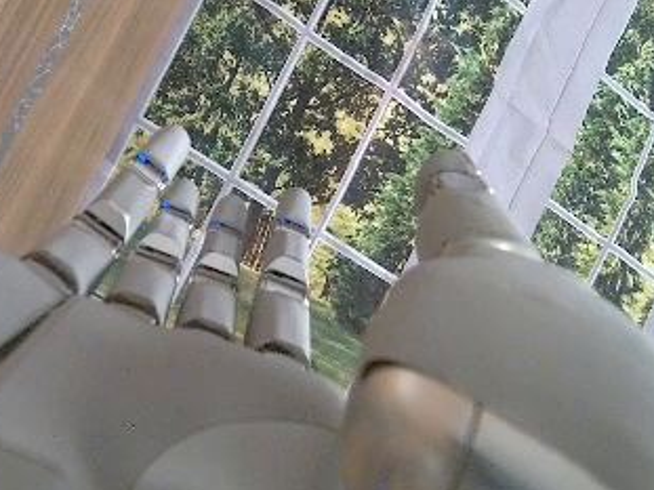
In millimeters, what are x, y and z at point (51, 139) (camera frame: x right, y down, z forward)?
(-222, -78, 340)

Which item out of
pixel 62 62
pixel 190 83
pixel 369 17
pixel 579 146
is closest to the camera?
pixel 62 62

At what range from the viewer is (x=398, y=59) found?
634 mm

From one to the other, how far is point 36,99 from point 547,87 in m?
0.670

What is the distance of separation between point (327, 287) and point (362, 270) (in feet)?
0.173

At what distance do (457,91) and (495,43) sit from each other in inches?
3.40

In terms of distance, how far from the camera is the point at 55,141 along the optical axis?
350 mm

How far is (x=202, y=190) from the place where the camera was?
0.559 metres

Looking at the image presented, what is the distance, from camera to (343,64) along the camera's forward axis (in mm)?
609

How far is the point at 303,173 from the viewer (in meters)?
0.600

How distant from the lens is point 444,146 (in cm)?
66.3

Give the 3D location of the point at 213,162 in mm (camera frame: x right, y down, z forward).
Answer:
(-144, -95, 562)

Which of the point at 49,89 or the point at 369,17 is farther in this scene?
the point at 369,17

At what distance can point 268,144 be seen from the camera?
58.3cm

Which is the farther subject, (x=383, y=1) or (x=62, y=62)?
(x=383, y=1)

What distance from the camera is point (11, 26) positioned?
0.709 ft

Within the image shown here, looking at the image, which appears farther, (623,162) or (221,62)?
(623,162)

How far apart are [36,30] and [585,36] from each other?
0.743 metres

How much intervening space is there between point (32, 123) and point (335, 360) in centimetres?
45.2

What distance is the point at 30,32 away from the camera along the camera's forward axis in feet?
0.772

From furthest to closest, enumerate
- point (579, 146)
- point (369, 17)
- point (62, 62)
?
1. point (579, 146)
2. point (369, 17)
3. point (62, 62)

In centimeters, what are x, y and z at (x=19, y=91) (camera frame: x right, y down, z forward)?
(-19.0, -8.8, 25.7)

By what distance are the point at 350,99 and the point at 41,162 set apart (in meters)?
0.392
